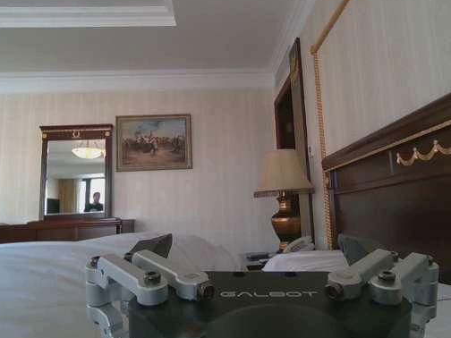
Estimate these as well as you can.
Ignore everything else; how wide is the painting seen at (155, 142)? [metres] Return JSON.
Answer: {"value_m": 0.77}
Find the distance between the headboard seen at (449, 198) and the painting seen at (155, 142). [metres] Return JSON.
Answer: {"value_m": 3.14}
Find the depth of the lamp seen at (284, 176). [metres] Return JSON.
Answer: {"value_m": 2.35}
